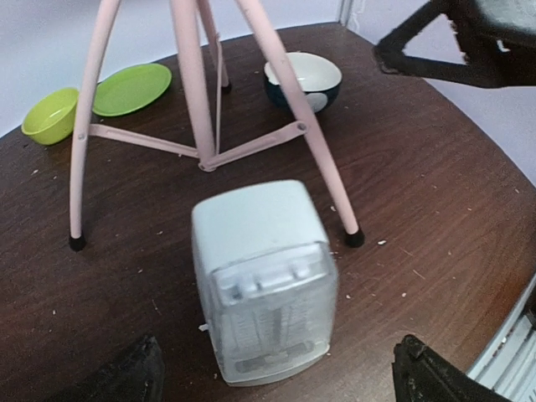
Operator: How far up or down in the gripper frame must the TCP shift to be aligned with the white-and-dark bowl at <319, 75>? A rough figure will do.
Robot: up 11 centimeters
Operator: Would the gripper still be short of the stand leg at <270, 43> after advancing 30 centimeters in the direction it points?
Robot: no
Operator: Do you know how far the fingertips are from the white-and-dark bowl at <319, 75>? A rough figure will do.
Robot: 41 centimeters
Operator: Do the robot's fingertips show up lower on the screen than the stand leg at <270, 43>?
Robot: yes
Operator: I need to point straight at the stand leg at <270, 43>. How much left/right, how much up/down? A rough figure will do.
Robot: left 1 centimeter; up 12 centimeters
